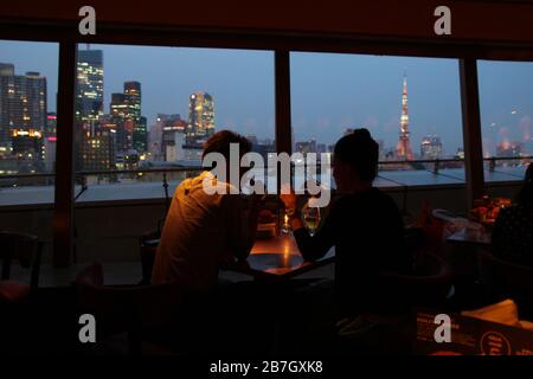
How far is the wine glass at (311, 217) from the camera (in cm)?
240.6
